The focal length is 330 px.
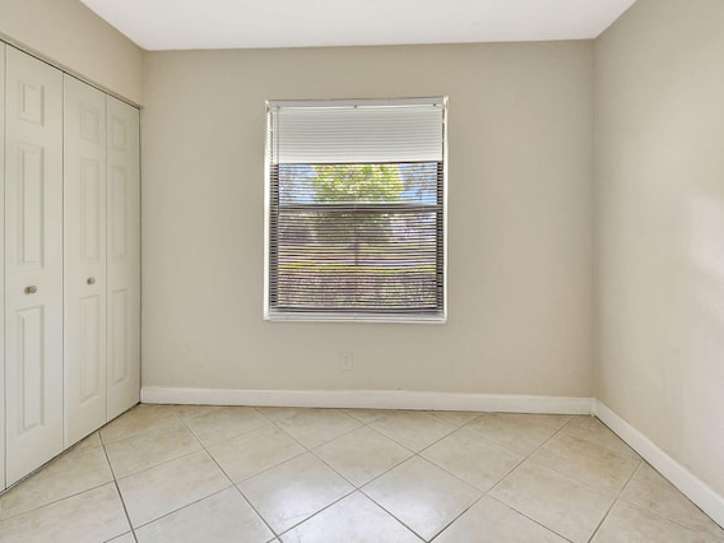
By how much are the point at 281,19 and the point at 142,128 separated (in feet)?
4.05

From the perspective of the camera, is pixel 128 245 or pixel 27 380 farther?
pixel 128 245

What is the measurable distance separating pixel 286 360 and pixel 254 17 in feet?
7.12

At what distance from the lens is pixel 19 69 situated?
5.45 feet

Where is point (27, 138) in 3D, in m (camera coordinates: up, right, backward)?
(0.66, -1.64, -1.70)

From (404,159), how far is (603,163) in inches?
50.1

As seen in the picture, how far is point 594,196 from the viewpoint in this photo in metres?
2.14

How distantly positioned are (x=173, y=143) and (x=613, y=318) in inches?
124

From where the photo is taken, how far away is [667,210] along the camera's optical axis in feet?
5.28

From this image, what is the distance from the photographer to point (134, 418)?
225cm

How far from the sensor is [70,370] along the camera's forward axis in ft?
6.37

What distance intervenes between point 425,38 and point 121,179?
2199 millimetres

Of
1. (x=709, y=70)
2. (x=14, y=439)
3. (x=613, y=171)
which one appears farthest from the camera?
(x=613, y=171)

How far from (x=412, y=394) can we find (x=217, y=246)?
67.7 inches

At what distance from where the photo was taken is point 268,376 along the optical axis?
2.38m

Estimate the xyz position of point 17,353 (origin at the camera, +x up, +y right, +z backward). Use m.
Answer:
(-0.40, -1.67, -1.68)

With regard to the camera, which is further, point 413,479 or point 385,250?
point 385,250

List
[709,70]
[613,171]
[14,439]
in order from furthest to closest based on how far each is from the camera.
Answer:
[613,171]
[14,439]
[709,70]

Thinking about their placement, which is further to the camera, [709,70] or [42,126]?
[42,126]

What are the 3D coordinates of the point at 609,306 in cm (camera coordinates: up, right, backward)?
(-22, 157, -203)

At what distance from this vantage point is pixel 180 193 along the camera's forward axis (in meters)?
2.38

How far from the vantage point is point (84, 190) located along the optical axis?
201cm

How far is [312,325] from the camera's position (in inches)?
92.9
